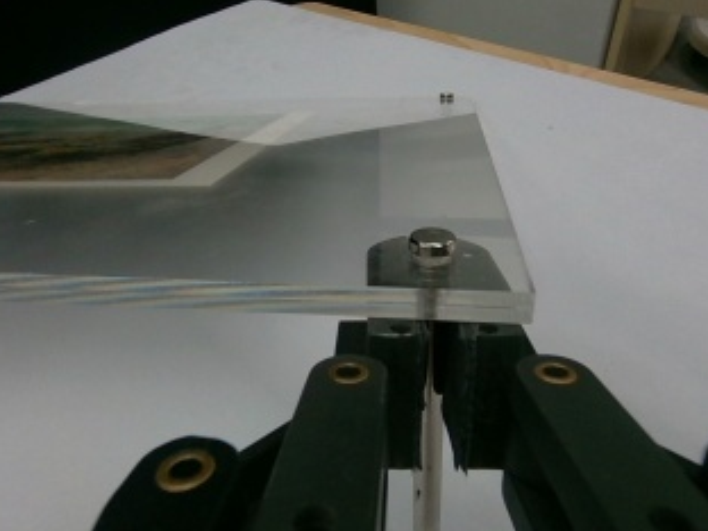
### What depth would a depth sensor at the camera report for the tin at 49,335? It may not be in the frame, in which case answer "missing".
missing

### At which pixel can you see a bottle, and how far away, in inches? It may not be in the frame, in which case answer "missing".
missing

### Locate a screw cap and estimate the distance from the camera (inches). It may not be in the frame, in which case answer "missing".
432,243, 3.6 in

